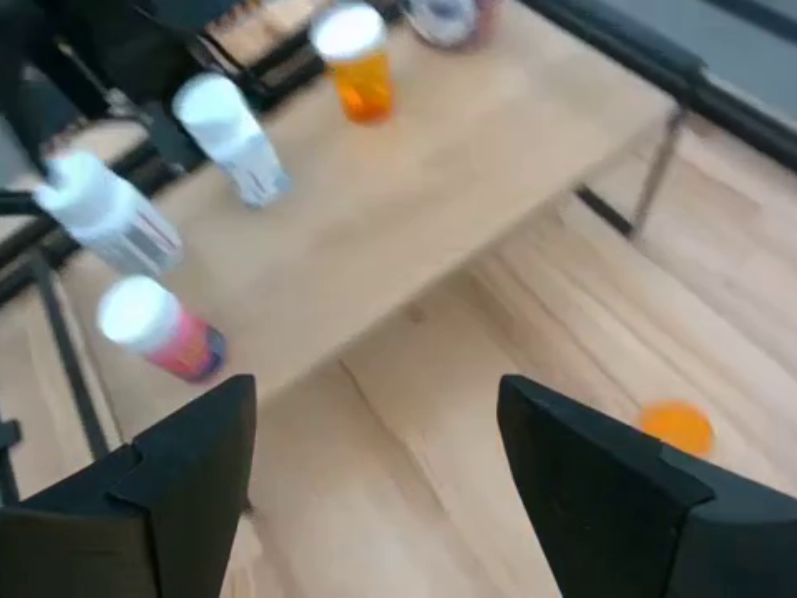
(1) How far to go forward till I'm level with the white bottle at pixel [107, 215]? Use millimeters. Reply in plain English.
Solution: Projected onto the approach axis, the distance from the fingertips to the white bottle at pixel [107, 215] comes to 221 mm.
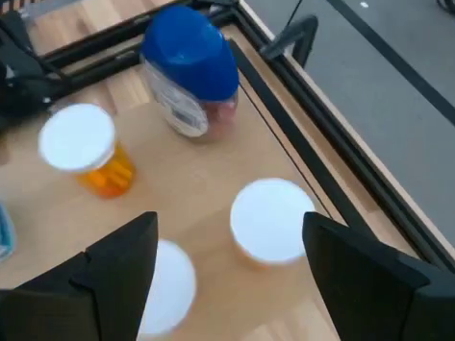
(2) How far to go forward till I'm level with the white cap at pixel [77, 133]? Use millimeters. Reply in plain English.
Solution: Projected onto the approach axis, the distance from the fingertips to the white cap at pixel [77, 133] comes to 89 mm.
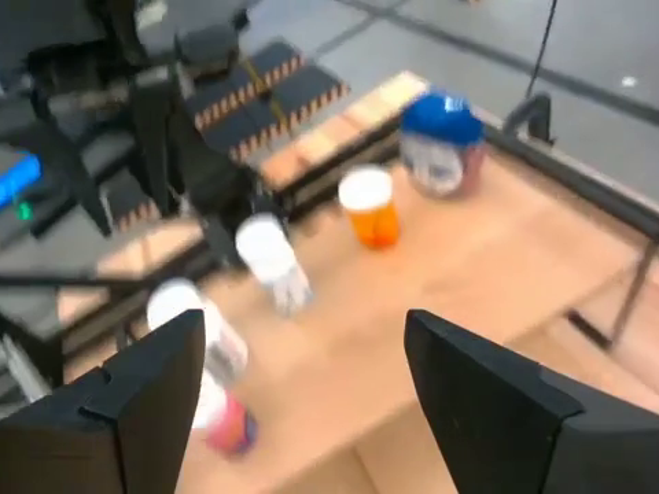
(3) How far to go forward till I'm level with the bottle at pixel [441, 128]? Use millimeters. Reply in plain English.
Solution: Projected onto the approach axis, the distance from the fingertips to the bottle at pixel [441, 128] comes to 282 mm.
